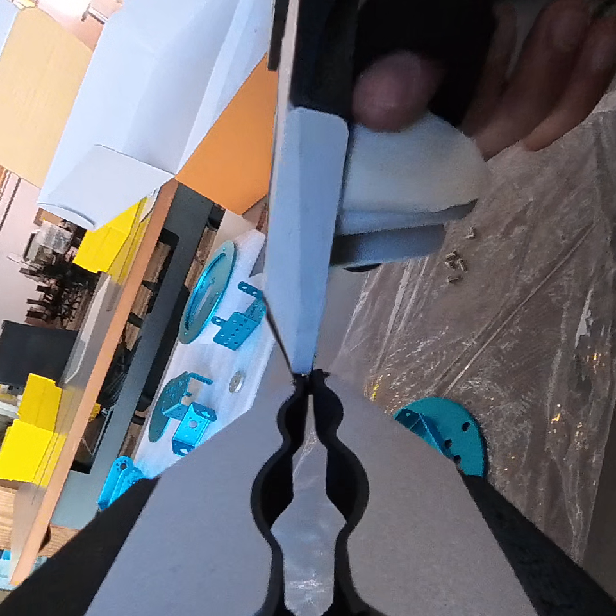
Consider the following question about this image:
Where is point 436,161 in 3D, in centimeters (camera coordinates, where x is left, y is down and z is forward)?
(-3.5, -3.6, 15.2)

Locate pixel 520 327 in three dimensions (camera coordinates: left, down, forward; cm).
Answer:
(-9.0, 1.2, 22.1)

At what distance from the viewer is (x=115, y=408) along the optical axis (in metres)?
1.282

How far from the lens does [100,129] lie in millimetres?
915

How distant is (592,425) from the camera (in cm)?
17.2

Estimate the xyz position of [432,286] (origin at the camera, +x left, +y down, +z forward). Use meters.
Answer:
(-0.067, -0.006, 0.285)

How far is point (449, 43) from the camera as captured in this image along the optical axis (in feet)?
0.493

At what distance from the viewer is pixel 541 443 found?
0.184m

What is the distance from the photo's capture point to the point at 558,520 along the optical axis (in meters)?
0.164

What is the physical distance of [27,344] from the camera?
2.239 m

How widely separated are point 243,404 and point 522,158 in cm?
26.1

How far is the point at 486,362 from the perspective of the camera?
0.743 feet

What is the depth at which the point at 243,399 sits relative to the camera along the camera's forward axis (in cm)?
42.1
